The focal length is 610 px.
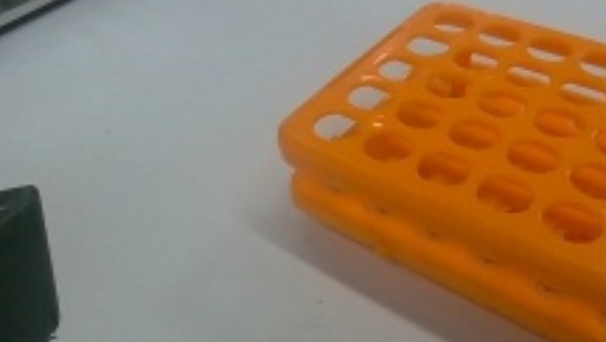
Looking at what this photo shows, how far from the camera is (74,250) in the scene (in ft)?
0.847

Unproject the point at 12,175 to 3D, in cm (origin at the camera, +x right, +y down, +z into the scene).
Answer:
(-14.2, 0.2, 29.9)

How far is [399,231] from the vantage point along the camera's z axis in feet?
0.714

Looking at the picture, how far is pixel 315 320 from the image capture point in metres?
0.223

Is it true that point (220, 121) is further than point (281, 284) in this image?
Yes

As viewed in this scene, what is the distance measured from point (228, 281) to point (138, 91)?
0.493 feet

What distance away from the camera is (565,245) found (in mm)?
178

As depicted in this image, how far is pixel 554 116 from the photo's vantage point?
0.227m

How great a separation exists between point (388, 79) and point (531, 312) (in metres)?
0.106

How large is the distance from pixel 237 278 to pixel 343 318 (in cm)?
4.6

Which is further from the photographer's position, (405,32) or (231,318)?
(405,32)

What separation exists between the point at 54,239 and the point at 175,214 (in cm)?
5.3

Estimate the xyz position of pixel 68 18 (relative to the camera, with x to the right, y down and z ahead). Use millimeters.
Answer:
(-156, -102, 416)

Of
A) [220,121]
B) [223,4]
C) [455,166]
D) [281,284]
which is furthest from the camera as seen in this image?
[223,4]

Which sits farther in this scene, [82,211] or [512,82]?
[82,211]

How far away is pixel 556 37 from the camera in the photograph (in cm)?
26.2

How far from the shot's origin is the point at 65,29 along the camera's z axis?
40.3 centimetres

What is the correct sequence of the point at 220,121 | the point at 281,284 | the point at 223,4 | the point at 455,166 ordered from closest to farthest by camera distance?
the point at 455,166 → the point at 281,284 → the point at 220,121 → the point at 223,4

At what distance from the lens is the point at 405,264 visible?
0.732 ft

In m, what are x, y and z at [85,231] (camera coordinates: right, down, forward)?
(-0.095, 0.027, 0.266)

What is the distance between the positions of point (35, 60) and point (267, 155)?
0.179m

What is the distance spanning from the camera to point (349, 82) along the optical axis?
0.249 metres

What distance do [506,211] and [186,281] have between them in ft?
0.409
